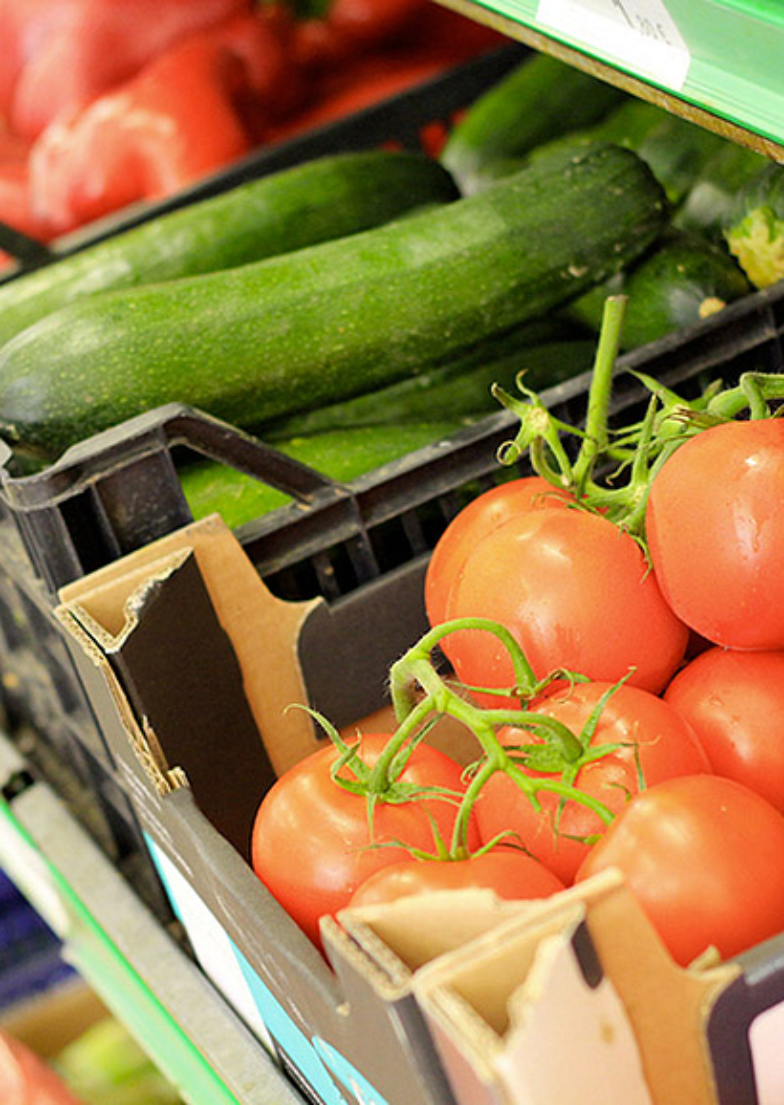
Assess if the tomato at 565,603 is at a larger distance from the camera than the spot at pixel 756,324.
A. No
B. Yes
A

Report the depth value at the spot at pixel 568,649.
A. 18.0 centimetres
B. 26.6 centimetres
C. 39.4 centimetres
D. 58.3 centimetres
D

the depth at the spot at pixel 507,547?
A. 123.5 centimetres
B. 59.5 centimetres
B

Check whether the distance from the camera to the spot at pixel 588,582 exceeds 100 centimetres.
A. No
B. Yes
A

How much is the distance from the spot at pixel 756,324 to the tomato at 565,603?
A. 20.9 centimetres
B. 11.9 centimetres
A

